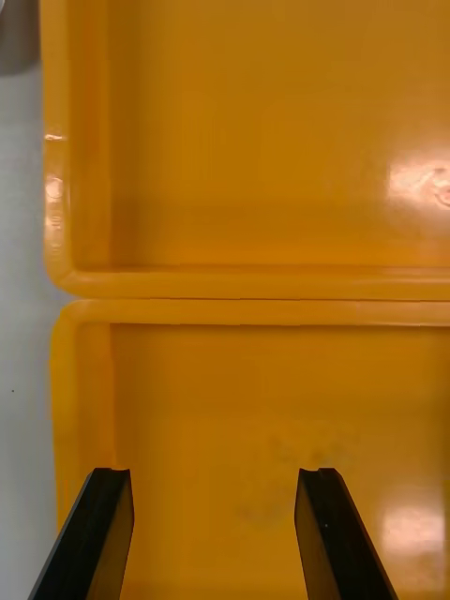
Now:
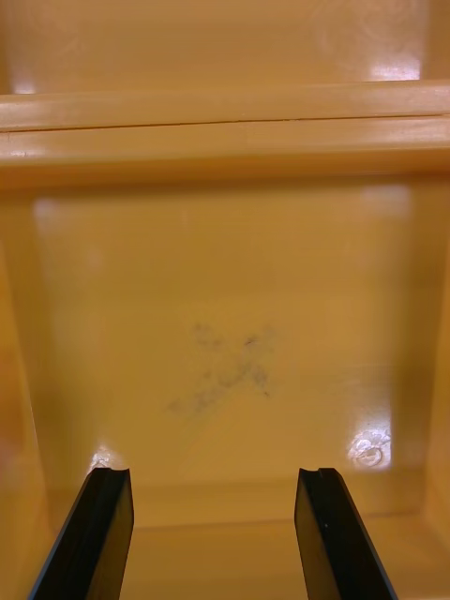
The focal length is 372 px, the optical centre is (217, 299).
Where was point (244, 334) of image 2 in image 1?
[310, 449]
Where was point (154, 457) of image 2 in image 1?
[217, 559]
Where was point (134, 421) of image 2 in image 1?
[203, 522]
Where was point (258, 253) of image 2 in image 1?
[327, 379]
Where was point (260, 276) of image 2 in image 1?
[327, 398]
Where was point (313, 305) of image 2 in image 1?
[374, 427]
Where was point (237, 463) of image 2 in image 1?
[296, 573]
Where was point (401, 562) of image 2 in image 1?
out of view
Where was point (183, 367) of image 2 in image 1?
[252, 476]
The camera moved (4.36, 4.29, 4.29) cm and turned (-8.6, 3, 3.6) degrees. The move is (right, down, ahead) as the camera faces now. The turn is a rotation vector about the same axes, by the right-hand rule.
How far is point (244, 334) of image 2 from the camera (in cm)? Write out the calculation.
In image 1: (310, 449)
Lens distortion: small
Corrected for the turn = (310, 449) rotated by (8.6, -3, -3.6) degrees = (293, 381)
Parallax in x = 293 − 244 = 49 px
Pixels from centre = 293 − 217 = 76 px
Depth = (focal length × move right − pixels from centre × move ahead) ÷ parallax = (372 × 4.36 − 76 × 4.29) ÷ 49 = (1621.92 − 326.04) ÷ 49 = 1295.88 ÷ 49 = 26.4 cm
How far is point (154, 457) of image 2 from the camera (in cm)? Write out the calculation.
In image 1: (217, 559)
Lens distortion: small
Corrected for the turn = (217, 559) rotated by (8.6, -3, -3.6) degrees = (212, 483)
Parallax in x = 212 − 154 = 58 px
Pixels from centre = 212 − 217 = -5 px
Depth = (focal length × move right − pixels from centre × move ahead) ÷ parallax = (372 × 4.36 − (-5) × 4.29) ÷ 58 = (1621.92 − (-21.45)) ÷ 58 = 1643.37 ÷ 58 = 28.3 cm
